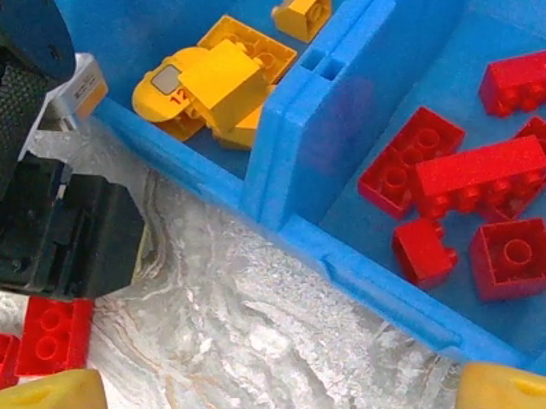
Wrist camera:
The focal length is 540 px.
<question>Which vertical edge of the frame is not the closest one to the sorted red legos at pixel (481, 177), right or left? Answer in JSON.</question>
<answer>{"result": "left"}</answer>
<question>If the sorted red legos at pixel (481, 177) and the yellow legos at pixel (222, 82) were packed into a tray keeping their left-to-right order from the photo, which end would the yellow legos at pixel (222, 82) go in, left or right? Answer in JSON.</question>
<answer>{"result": "left"}</answer>
